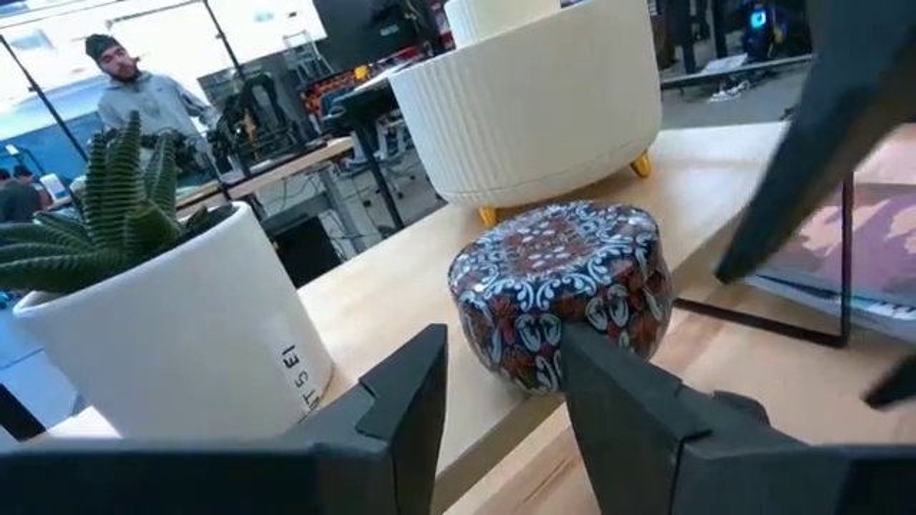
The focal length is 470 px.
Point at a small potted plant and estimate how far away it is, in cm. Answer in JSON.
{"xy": [163, 314], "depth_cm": 13.4}
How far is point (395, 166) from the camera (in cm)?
417.3
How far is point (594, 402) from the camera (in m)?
0.086
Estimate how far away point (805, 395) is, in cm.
27.0
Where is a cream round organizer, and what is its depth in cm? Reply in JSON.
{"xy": [533, 106], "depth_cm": 21.5}
